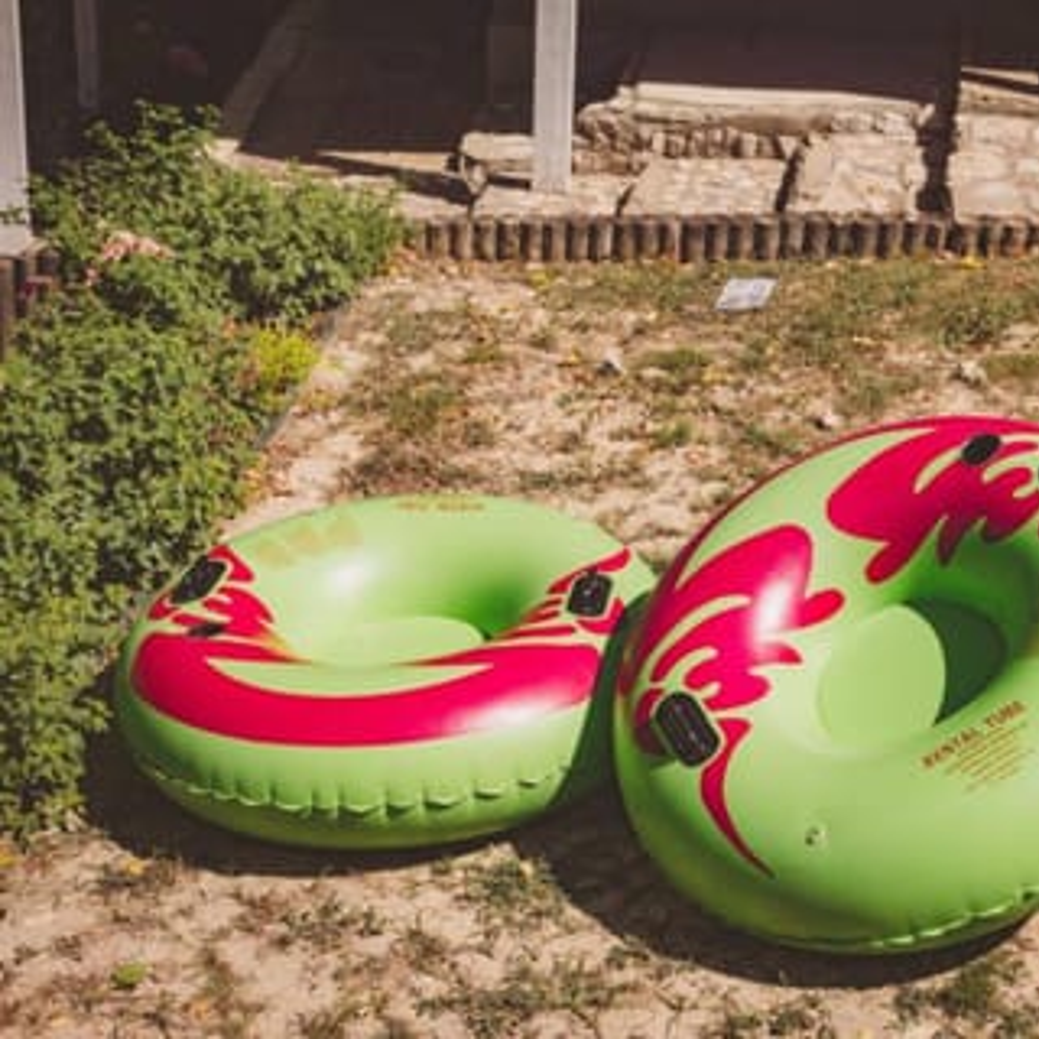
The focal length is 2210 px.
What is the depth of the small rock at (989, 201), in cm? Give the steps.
Opposite edges: (951, 199), (1026, 199)
True span ≈ 38.1 cm
Span in pixels = 1026 - 951 = 75 px
Distance from the camera = focal length · true span / span in pixels = 2210 · 38.1 / 75 = 1122.7 cm
